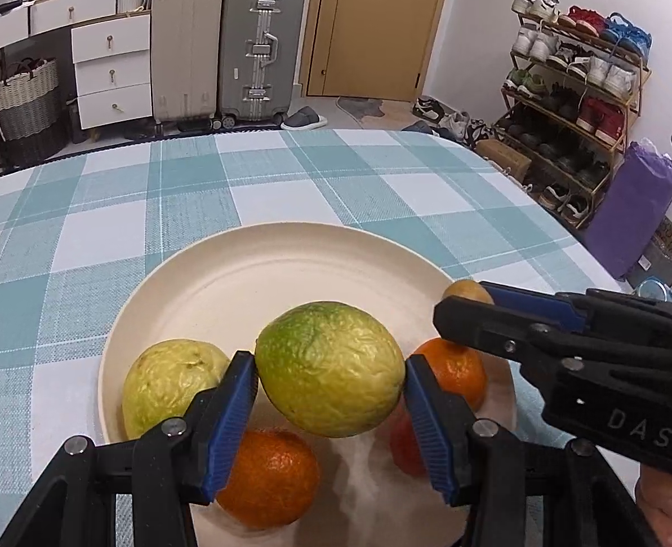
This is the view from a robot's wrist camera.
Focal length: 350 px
Q1. What is the distance between the spot at pixel (x=449, y=405) and the spot at pixel (x=606, y=380), measured point to point in inches? Answer in JSON.
A1. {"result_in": 1.8}

Q2. how far away is the spot at pixel (x=218, y=461) from the camera in this shot
Measure in inches. Answer in JSON.
A2. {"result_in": 2.8}

Q3. How distant is the spot at pixel (x=242, y=267) from the spot at pixel (x=270, y=98) in inches? Answer in JSON.
A3. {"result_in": 56.7}

Q4. Measure the spot at pixel (x=366, y=391) to the spot at pixel (x=250, y=71), straight line. Measure in inches. Answer in JSON.
A4. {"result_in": 59.7}

Q5. Distance of the spot at pixel (x=449, y=405) from the lens in inches? Answer in JSON.
A5. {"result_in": 3.5}

Q6. Please identify which of the spot at pixel (x=366, y=391) and the spot at pixel (x=250, y=71) is nearest the camera. Answer in JSON.
A6. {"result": "spot at pixel (x=366, y=391)"}

